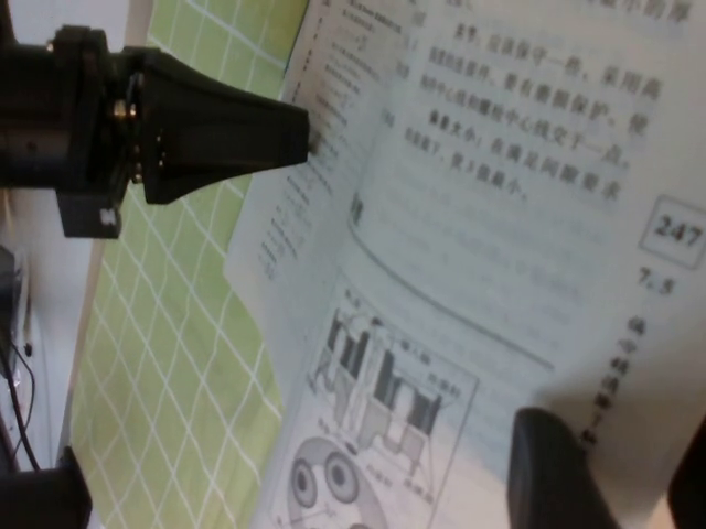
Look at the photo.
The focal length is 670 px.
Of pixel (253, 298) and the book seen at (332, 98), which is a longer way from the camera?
pixel (253, 298)

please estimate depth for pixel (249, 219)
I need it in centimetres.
about 36.4 centimetres

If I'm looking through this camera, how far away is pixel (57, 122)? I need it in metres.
about 0.258 metres

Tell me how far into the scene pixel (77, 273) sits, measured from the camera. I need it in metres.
about 0.656 metres

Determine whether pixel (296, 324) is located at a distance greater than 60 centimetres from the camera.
no

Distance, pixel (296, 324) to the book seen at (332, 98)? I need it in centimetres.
about 10.3 centimetres

